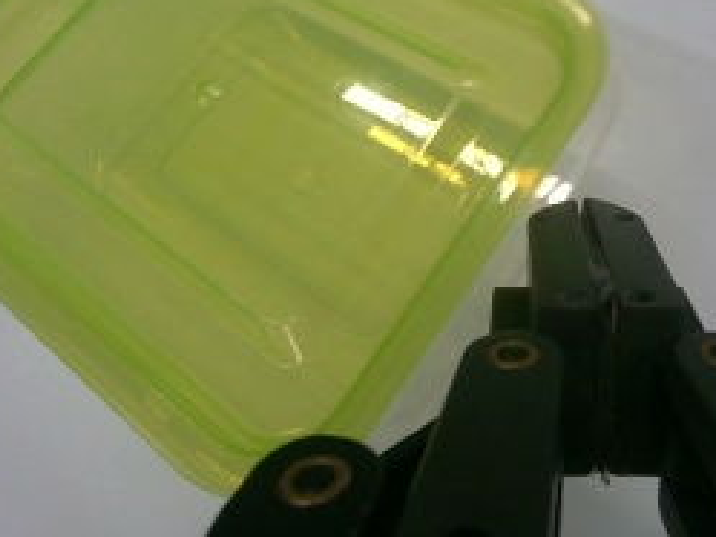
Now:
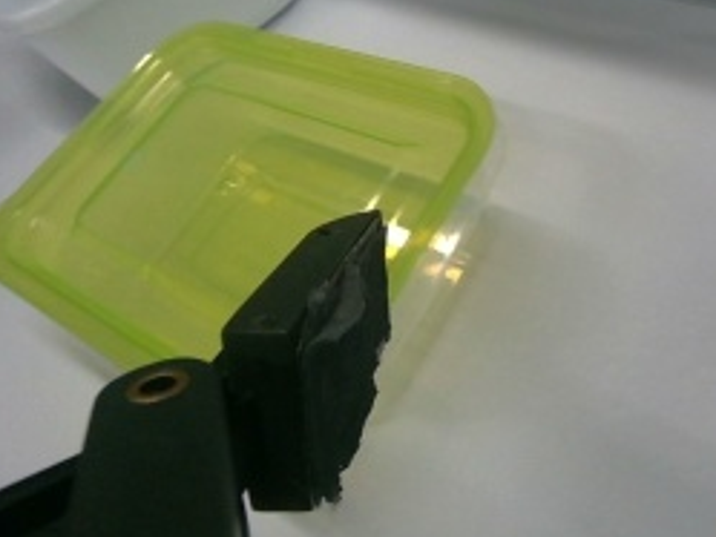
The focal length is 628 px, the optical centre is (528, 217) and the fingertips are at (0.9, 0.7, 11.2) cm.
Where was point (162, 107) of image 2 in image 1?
out of view
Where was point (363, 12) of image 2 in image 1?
out of view
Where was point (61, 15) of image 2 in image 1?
out of view
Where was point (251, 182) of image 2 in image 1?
[237, 70]
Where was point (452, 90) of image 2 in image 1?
[547, 1]
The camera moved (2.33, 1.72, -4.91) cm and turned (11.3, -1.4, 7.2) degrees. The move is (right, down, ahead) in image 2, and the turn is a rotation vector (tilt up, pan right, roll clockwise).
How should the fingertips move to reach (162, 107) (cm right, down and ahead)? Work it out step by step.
Match in image 1: out of view, so can't triangulate
Depth by eye ~ 22.6 cm
Right of the camera = (x - centre x) * depth / focal length = (162 - 528) * 22.6 / 628 = -13.2 cm
Down from the camera = (y - centre y) * depth / focal length = (107 - 217) * 22.6 / 628 = -4.0 cm
Offset = (right, down, depth) - fingertips = (-13.2, -4.0, 22.6) - (0.9, 0.7, 11.2) = (-14.1, -4.7, 11.4) cm
Between the fingers? no
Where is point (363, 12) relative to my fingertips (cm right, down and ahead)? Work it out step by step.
Match in image 1: out of view, so can't triangulate
Depth by eye ~ 29.1 cm
Right of the camera = (x - centre x) * depth / focal length = (363 - 528) * 29.1 / 628 = -7.6 cm
Down from the camera = (y - centre y) * depth / focal length = (12 - 217) * 29.1 / 628 = -9.5 cm
Offset = (right, down, depth) - fingertips = (-7.6, -9.5, 29.1) - (0.9, 0.7, 11.2) = (-8.5, -10.2, 17.9) cm
Between the fingers? no
